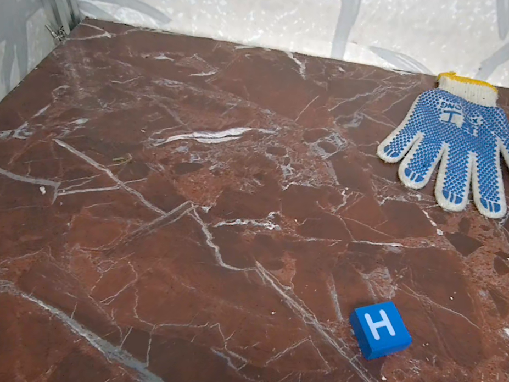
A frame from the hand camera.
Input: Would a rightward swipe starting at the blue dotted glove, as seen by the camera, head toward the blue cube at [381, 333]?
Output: No.
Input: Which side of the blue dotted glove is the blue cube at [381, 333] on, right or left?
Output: Left.
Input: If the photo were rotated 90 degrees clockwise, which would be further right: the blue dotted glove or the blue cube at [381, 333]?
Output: The blue dotted glove.
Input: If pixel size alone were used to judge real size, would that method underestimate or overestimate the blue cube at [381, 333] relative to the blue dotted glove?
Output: Overestimate.
